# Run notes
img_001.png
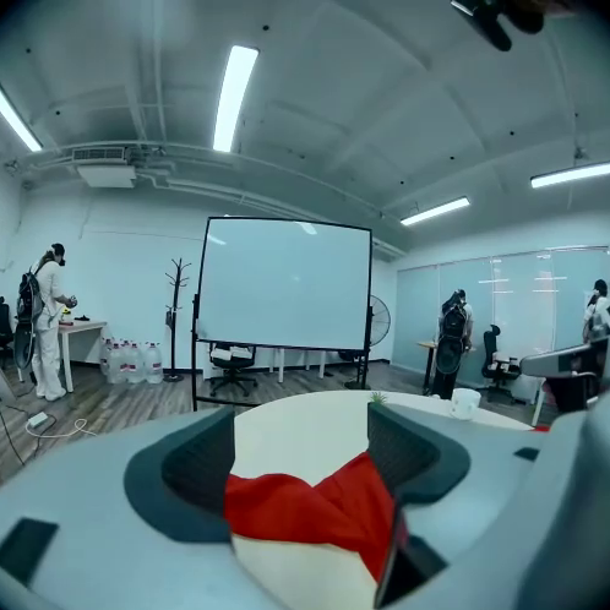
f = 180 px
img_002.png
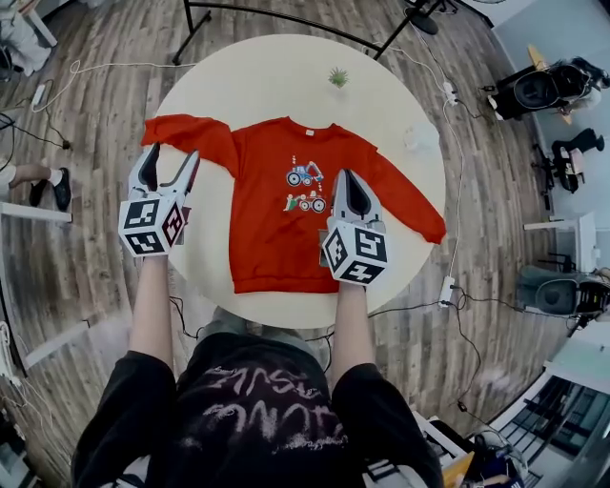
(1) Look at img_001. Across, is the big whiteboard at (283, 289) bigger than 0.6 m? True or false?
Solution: True
